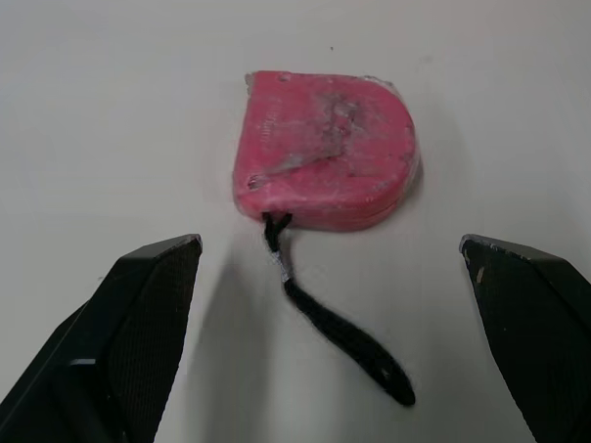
**Question:** Where along the depth axis is the tape measure at (327, 150), counting from the camera?
**Answer:** 4.7 inches

**Question:** I want to know how far point (583, 284) is from the camera.
**Answer:** 2.7 inches

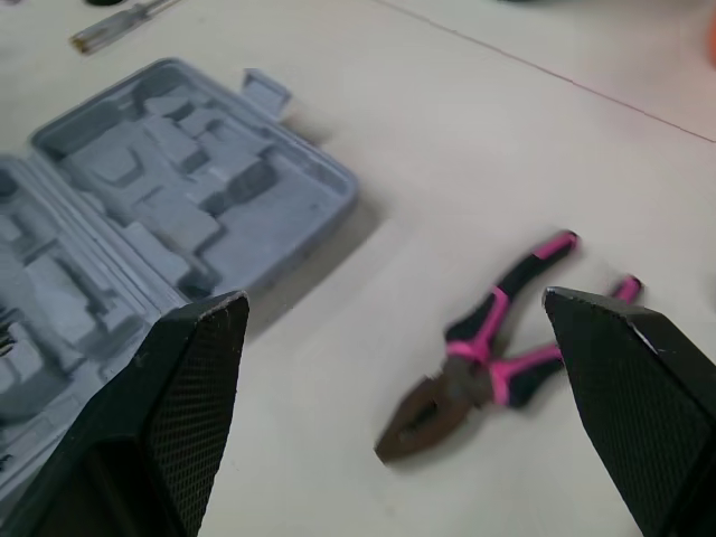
**Question:** Where along the depth axis is the pliers at (492, 360), counting from the camera?
**Answer:** 8.0 inches

**Question:** I want to know how far point (655, 493) is from the camera.
**Answer:** 2.6 inches

